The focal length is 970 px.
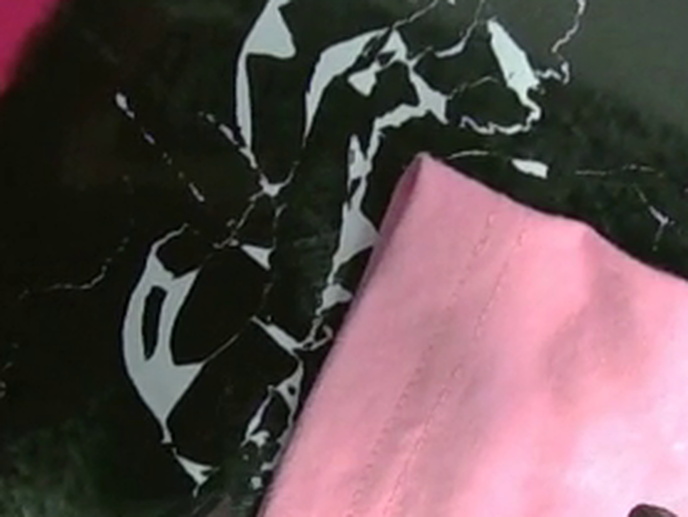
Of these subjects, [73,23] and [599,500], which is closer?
[73,23]

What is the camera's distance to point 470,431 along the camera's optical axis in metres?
0.163

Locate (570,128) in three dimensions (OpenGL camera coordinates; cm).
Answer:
(3.7, 2.1, -15.9)

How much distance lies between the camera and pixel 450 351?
0.160 meters

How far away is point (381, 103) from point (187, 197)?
0.033 metres

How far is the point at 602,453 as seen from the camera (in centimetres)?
16.8

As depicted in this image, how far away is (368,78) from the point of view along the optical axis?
0.152 metres

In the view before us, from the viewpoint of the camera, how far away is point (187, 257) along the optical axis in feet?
0.497

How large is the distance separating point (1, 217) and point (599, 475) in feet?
0.353

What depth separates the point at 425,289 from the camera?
15.8cm

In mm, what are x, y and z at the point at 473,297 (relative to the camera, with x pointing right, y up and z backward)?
(21, -6, -159)

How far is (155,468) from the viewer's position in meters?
0.156

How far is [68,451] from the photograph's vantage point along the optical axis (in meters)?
0.153

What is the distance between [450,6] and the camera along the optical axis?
15.2cm

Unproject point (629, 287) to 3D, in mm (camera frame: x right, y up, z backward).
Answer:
(49, -5, -164)

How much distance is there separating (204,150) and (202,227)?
11mm

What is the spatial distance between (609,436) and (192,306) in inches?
3.00

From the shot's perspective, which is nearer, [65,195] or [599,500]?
[65,195]

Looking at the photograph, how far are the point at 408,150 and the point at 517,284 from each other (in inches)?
1.13

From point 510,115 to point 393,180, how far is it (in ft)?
0.070
